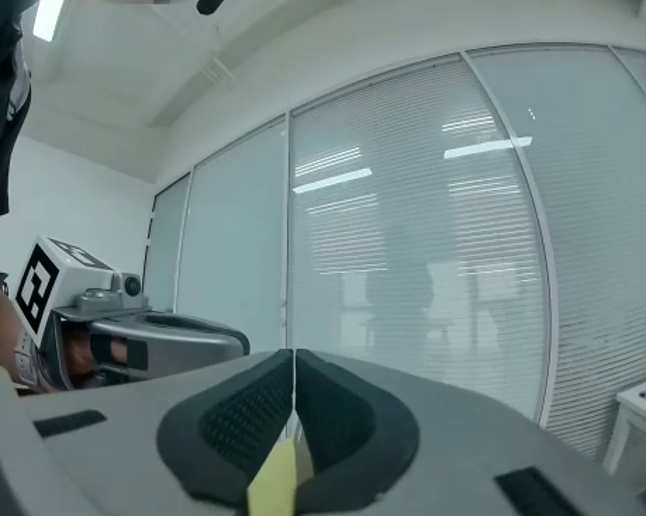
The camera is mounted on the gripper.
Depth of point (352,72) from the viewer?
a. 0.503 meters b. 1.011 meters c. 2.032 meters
b. 1.011 meters
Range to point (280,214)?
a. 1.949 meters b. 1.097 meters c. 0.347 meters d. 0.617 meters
b. 1.097 meters
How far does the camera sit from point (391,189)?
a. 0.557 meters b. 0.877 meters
b. 0.877 meters
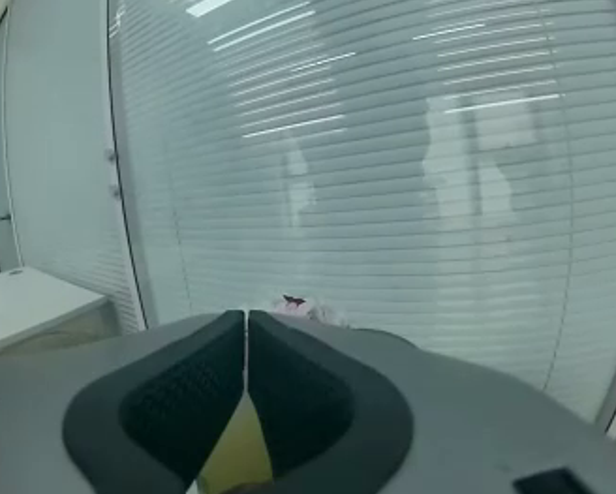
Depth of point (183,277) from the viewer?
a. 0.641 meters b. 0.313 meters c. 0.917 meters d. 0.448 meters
a. 0.641 meters
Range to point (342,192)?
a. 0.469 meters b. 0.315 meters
a. 0.469 meters
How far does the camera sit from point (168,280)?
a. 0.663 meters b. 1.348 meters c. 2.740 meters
a. 0.663 meters
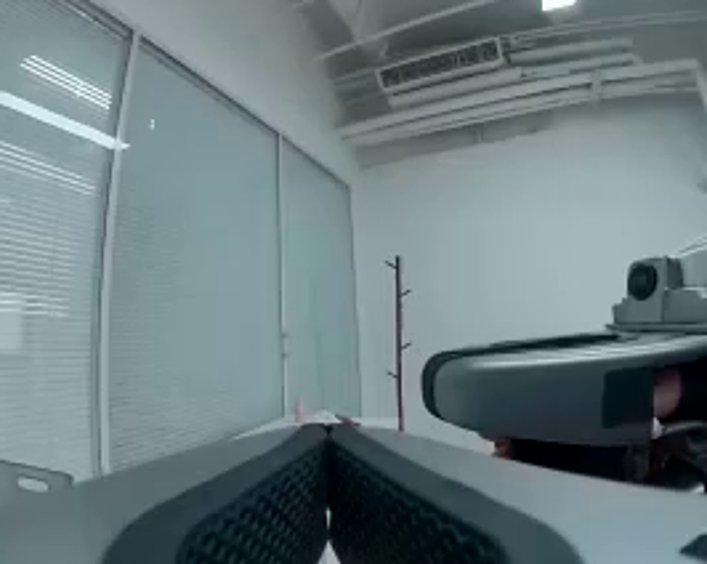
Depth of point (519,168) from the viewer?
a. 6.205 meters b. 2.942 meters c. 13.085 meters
b. 2.942 meters
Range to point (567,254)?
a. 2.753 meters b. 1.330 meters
a. 2.753 meters
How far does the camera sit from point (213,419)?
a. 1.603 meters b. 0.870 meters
a. 1.603 meters
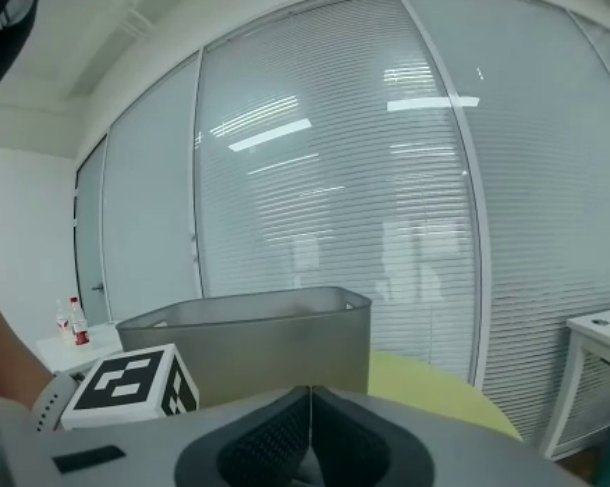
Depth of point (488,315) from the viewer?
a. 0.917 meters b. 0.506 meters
b. 0.506 meters
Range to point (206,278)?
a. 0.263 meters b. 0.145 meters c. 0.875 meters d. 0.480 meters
c. 0.875 meters
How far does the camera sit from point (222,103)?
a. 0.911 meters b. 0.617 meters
a. 0.911 meters
